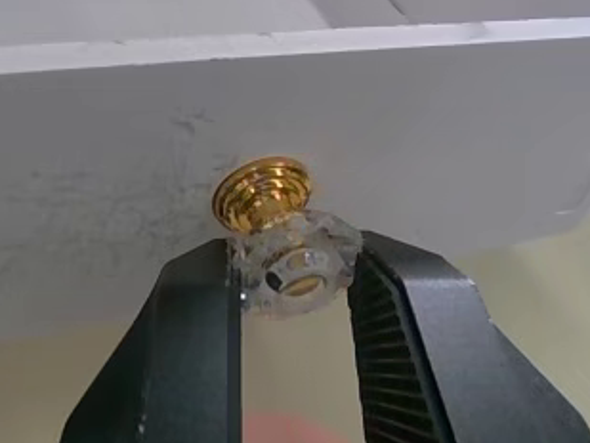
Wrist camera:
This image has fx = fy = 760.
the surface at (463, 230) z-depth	12.9 centimeters
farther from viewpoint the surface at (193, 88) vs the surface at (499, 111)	the surface at (499, 111)
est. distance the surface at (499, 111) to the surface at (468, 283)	3.7 centimeters
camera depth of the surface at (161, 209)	9.5 centimeters
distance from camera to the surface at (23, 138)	7.8 centimeters
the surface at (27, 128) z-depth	7.7 centimeters
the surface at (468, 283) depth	7.9 centimeters
